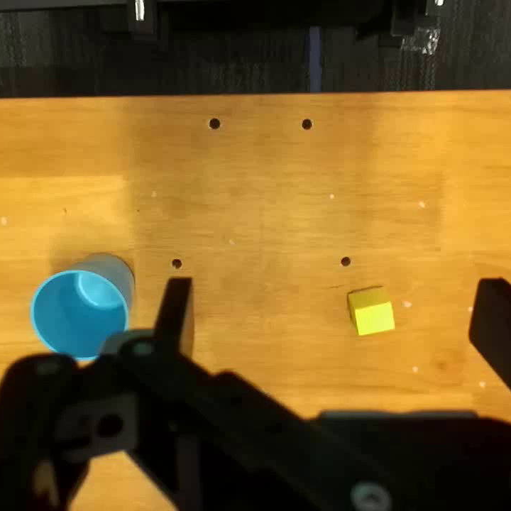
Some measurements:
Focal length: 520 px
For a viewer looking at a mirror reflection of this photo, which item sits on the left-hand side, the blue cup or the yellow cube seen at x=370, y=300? the yellow cube
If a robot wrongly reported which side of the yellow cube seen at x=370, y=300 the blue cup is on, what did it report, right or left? right
